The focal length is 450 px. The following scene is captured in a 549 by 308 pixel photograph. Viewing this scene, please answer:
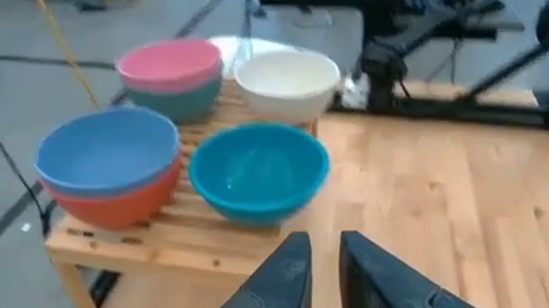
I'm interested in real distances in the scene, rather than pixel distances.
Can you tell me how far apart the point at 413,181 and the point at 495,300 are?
0.867ft

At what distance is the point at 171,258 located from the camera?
0.468 metres

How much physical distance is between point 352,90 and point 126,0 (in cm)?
397.0

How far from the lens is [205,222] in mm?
508

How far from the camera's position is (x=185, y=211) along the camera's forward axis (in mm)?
524

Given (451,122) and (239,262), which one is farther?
(451,122)

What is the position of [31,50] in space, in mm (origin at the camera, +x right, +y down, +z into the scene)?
(-1874, -793, 3528)

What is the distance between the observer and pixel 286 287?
72 mm

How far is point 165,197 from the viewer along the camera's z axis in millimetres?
484

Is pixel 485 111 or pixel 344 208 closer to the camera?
pixel 344 208

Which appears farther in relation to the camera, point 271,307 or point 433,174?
point 433,174

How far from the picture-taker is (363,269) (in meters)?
0.081

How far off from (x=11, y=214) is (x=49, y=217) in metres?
0.589

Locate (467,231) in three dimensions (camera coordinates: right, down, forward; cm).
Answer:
(31.1, 12.4, 70.6)

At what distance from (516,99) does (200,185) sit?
84.2 centimetres

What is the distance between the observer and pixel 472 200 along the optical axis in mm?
762

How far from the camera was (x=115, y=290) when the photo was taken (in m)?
0.638
